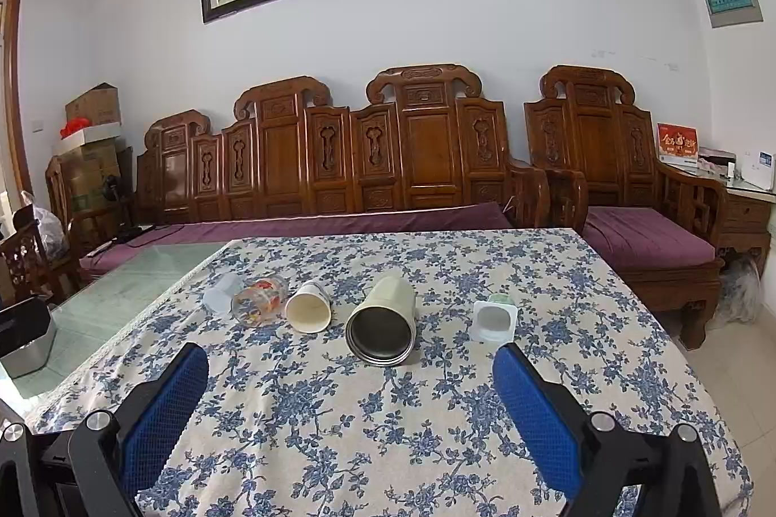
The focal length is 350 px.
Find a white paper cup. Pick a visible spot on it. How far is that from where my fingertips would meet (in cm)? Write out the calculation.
Where the fingertips would meet: pixel (353, 346), depth ≈ 12.9 cm
White paper cup: pixel (306, 312), depth ≈ 54.6 cm
Ahead = object depth - fingertip depth = 54.6 - 12.9 = 41.7 cm
Right of the fingertips ≈ -7.0 cm
Down from the fingertips ≈ 6.1 cm
Straight-line distance = √(ahead² + right² + down²) = √(41.7² + (-7.0)² + 6.1²) = 42.7 cm
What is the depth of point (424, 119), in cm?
146.9
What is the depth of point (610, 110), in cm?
119.8
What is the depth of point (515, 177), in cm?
118.3
